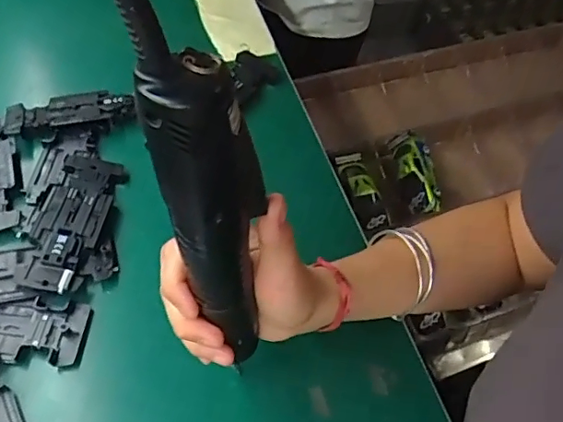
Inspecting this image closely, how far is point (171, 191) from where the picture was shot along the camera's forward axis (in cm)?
22.5

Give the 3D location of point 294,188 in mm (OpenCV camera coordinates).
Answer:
(15, -26, 608)

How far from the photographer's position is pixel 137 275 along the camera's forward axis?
422mm

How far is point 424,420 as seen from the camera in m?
0.358

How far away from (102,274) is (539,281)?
1.101ft

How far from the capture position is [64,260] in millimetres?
397

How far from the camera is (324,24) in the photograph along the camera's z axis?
0.833m

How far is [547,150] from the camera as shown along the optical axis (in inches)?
14.09

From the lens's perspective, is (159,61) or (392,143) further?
(392,143)

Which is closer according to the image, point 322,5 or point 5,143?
point 5,143

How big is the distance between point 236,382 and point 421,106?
0.623 m

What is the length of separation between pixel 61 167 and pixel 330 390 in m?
0.289

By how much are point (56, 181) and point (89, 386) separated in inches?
6.90

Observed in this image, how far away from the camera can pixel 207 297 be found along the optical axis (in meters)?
0.280

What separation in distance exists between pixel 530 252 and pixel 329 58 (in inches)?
23.68

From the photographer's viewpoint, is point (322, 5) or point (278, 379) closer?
point (278, 379)

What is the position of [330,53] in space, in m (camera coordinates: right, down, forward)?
(0.083, -0.267, 0.904)

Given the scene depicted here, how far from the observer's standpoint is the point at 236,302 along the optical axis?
0.286 meters

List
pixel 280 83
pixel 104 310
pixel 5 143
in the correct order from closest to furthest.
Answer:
pixel 104 310
pixel 5 143
pixel 280 83

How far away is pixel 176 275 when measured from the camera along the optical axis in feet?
0.926

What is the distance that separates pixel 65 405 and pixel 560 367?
30.6 cm

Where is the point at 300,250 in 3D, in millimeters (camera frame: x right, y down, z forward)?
(24, 48, 647)

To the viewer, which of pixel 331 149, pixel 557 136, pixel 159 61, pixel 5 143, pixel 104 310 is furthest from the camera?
pixel 331 149
